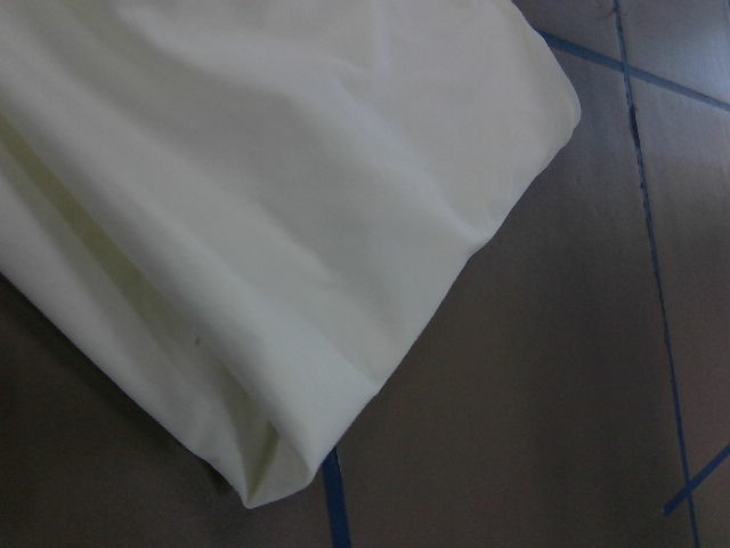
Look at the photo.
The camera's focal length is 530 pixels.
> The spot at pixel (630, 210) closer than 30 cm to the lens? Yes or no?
No
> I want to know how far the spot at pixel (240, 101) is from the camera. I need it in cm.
Approximately 22.1 cm
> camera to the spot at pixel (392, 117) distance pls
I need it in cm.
Approximately 28.2 cm
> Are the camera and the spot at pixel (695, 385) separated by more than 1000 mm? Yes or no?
No
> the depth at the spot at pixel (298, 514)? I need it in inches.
Approximately 9.0 in
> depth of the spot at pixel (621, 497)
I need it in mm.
Approximately 408 mm
